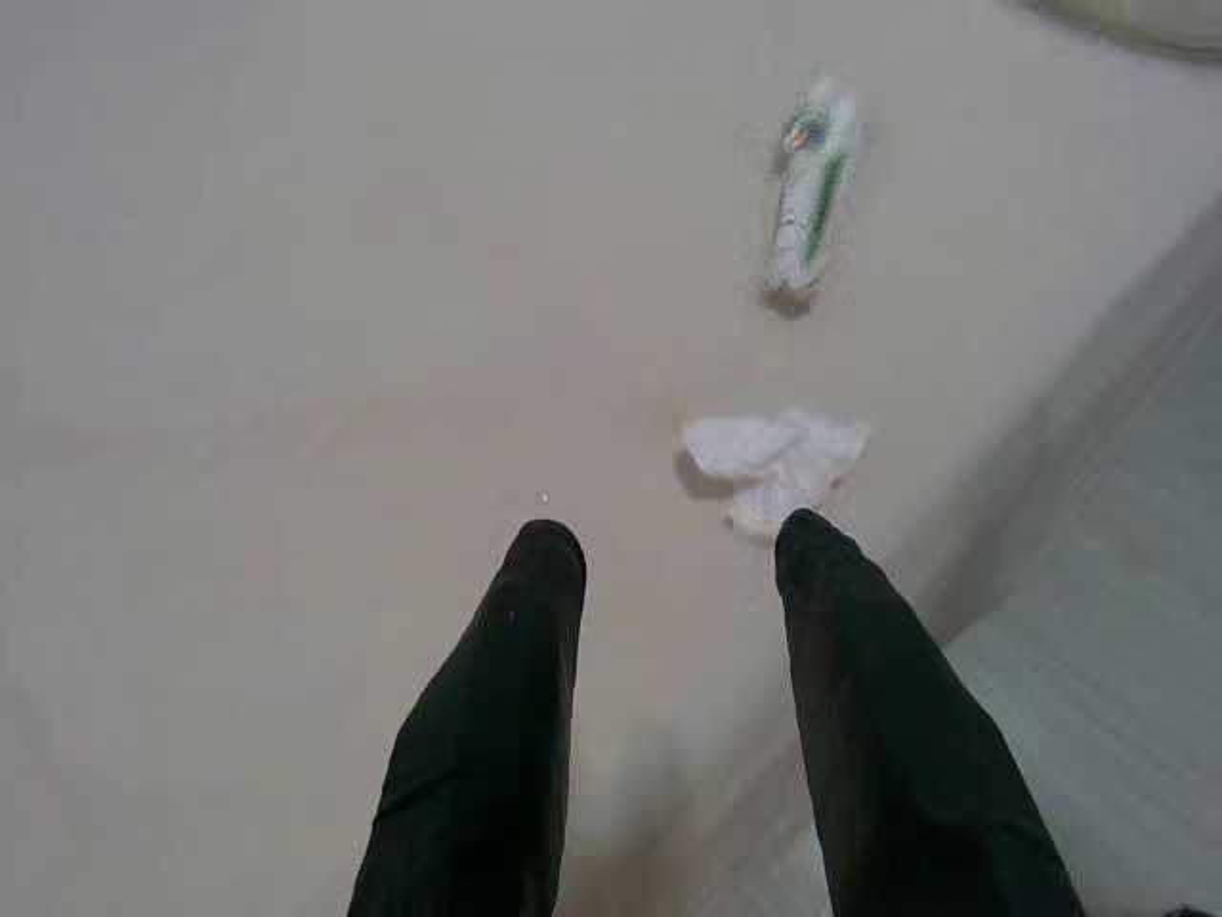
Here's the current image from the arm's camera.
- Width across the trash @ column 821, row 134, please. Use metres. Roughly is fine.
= 0.03
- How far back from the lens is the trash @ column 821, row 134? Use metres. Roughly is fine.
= 0.39
